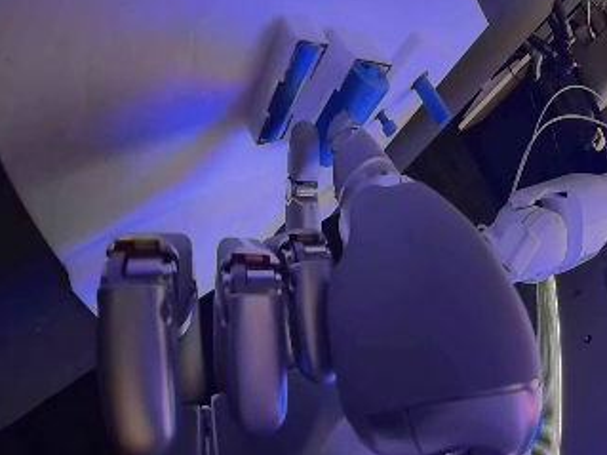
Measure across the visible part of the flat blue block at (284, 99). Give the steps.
Real size ≈ 5.2 cm
Edges: (263, 144), (313, 41)
Apparent size = √((313 − 263)² + (144 − 41)²) = 114 px
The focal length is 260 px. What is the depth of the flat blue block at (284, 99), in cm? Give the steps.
Depth = focal length × real size ÷ apparent size = 260 × 5.2 ÷ 114 = 11.9 cm
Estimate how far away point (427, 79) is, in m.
0.221
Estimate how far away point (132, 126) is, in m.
0.078
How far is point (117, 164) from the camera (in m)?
0.084
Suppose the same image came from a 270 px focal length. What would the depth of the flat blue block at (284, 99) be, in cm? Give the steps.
Depth = focal length × real size ÷ apparent size = 270 × 5.2 ÷ 114 = 12.3 cm
